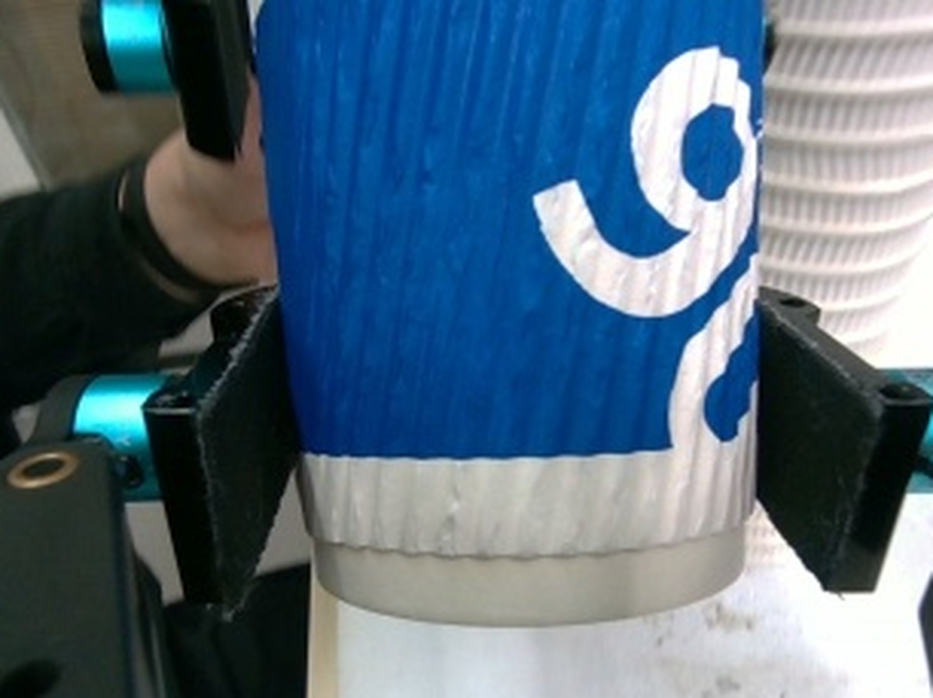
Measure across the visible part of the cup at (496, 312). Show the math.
Actual size ≈ 6.0 cm
Edges: (285, 312), (751, 312)
Apparent size = 751 - 285 = 466 px
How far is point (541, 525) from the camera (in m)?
0.083
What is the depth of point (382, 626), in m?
0.310
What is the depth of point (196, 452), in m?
0.075
